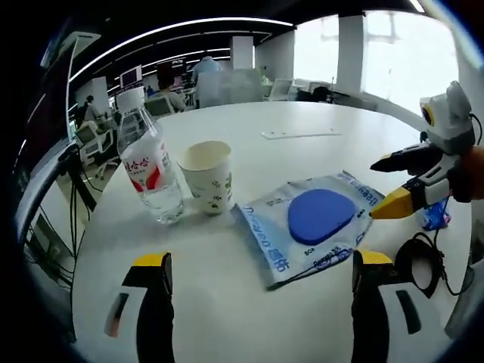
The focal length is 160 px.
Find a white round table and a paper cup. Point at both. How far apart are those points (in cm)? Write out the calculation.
White round table: at (302, 159), depth ≈ 32.9 cm
Paper cup: at (208, 178), depth ≈ 16.6 cm
Offset across the image ≈ 15.7 cm
Depth offset = 32.9 − 16.6 = 16.3 cm
Straight-line distance = √(offset across the image² + depth offset²) = √(15.7² + 16.3²) = 22.6 cm
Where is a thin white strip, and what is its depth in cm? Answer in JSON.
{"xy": [302, 134], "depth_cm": 44.1}
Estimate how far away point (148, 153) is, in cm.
13.5
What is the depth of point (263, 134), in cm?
43.9
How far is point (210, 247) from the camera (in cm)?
17.4
